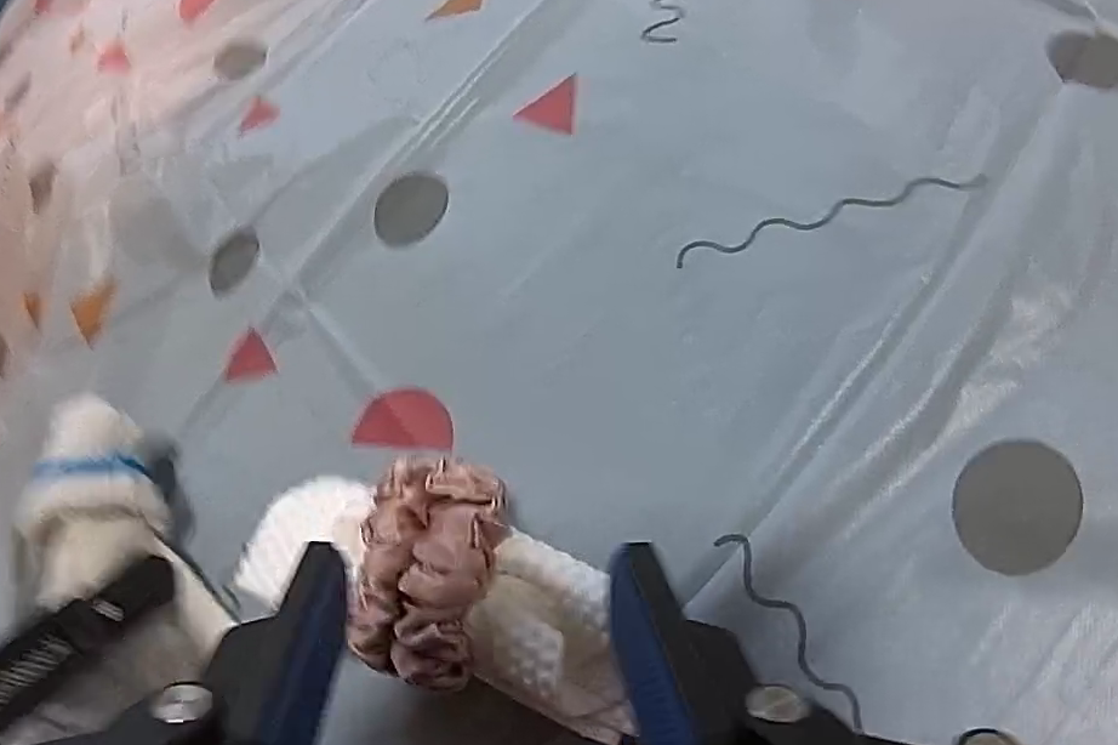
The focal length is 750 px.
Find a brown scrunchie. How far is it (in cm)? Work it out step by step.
Pixel: (435, 523)
Edges: (396, 674), (453, 460)
Span in the image = √((453 − 396)² + (674 − 460)²) = 221 px
Real span ≈ 5.1 cm
Distance = focal length × real span ÷ span in the image = 750 × 5.1 ÷ 221 = 17.3 cm
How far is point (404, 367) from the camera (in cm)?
23.9
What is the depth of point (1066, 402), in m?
0.131
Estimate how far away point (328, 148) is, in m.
0.307
